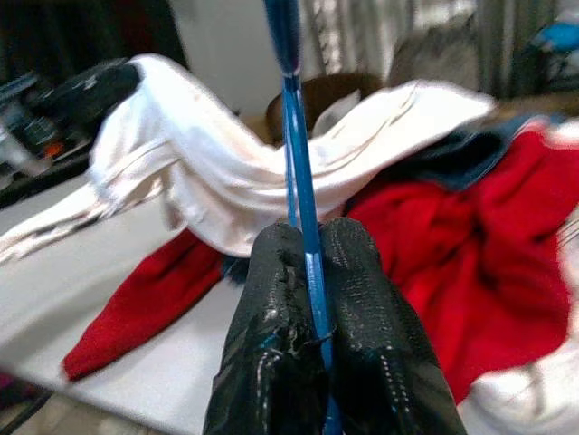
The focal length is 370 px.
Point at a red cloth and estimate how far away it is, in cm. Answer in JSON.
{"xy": [177, 274], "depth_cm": 38.5}
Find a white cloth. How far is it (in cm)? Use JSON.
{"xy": [172, 129], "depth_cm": 30.3}
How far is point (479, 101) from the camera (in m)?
0.34
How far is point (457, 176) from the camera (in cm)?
31.1
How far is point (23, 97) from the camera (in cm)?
28.2
